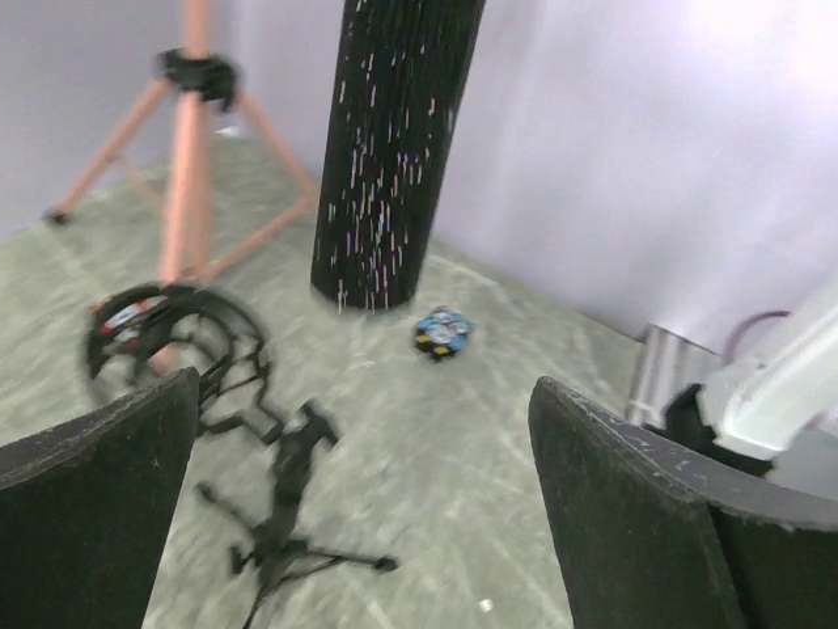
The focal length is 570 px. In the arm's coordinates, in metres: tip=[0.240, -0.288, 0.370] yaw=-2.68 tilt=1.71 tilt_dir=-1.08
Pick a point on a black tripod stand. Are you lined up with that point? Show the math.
Black tripod stand: pixel (282, 549)
Going straight down, the gripper lands: below the image
Offset right in the image ≈ -0.012 m
Offset up in the image ≈ 0.077 m
Image right, in the arm's axes = (cos(yaw), sin(yaw)) = (cos(-2.68), sin(-2.68)) = (-0.895, -0.445)
Image up, in the arm's axes = (-sin(yaw), cos(yaw)) = (0.445, -0.895)
Move = offset right × image right + offset up × image up = -0.012 × (-0.895, -0.445) + 0.077 × (0.445, -0.895) = (0.045, -0.064) m
New position = tip + move = (0.240, -0.288) + (0.045, -0.064) = (0.285, -0.352) m
Length of the move = √(0.045² + (-0.064)²) = 0.078 m
Lined up (within 0.02 m)? 0.078 ≥ 0.02, so no
